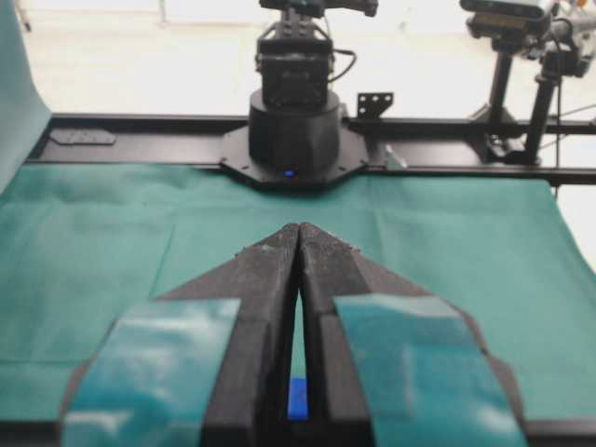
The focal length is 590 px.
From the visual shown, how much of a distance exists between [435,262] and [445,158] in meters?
0.731

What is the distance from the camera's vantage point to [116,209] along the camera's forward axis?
715 mm

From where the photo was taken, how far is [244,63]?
3171 mm

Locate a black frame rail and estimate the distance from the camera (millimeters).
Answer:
(141,141), 890 millimeters

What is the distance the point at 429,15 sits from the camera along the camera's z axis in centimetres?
363.8

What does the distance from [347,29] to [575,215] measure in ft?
10.733

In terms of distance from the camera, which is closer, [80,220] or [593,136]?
[80,220]

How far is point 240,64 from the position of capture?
10.332 ft

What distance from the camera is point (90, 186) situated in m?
0.753

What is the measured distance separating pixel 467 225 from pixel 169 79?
249.5 centimetres

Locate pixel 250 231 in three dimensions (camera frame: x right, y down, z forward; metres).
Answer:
(-0.042, 0.013, 0.676)

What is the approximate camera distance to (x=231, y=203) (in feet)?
2.391

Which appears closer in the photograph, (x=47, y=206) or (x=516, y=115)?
(x=47, y=206)

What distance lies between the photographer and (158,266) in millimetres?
149

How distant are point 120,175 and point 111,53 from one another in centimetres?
276.1

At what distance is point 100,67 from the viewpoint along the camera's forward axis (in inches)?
121.39

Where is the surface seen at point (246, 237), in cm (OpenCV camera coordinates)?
(-4.6, 2.0, 66.4)

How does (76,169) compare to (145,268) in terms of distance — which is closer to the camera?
(145,268)
